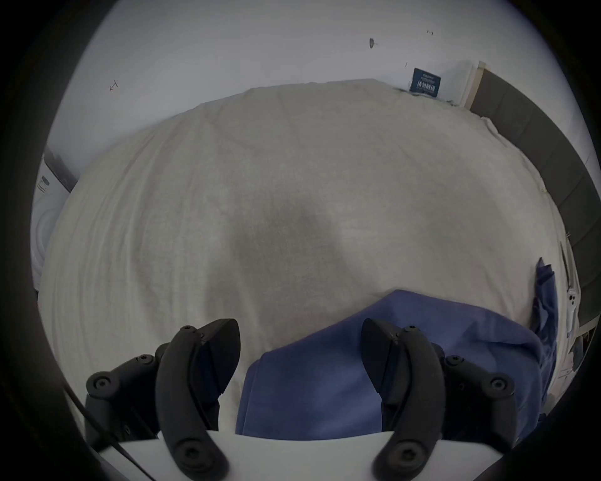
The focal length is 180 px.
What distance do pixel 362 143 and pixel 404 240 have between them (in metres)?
0.155

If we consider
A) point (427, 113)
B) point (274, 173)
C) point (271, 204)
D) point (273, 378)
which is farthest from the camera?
point (427, 113)

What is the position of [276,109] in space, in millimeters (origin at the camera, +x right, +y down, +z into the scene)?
(-49, -265, 291)

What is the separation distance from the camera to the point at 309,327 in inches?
4.52

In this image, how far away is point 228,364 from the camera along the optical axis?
0.085m

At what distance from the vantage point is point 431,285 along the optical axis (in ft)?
0.405

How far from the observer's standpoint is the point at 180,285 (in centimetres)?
13.0

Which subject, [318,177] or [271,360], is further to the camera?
[318,177]

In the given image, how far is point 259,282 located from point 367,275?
8.5 centimetres

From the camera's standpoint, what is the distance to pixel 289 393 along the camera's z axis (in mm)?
88

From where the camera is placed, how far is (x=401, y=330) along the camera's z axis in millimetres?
80

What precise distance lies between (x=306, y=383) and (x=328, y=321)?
4.6 centimetres

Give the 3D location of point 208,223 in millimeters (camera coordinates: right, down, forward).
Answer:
(-90, -17, 158)

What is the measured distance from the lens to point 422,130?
24.9 centimetres

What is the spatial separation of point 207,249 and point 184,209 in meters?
0.068

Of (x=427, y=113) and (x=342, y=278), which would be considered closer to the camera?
(x=342, y=278)

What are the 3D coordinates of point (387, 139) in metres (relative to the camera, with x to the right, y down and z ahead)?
(0.133, -0.157, 0.224)

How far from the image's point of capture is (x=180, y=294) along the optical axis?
0.126 m

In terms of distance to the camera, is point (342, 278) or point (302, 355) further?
point (342, 278)

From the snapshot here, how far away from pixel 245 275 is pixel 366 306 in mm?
96

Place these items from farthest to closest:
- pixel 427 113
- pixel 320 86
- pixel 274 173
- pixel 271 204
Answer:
pixel 320 86 > pixel 427 113 > pixel 274 173 > pixel 271 204

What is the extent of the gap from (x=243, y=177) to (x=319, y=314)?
162 mm

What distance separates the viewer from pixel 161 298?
0.123 metres
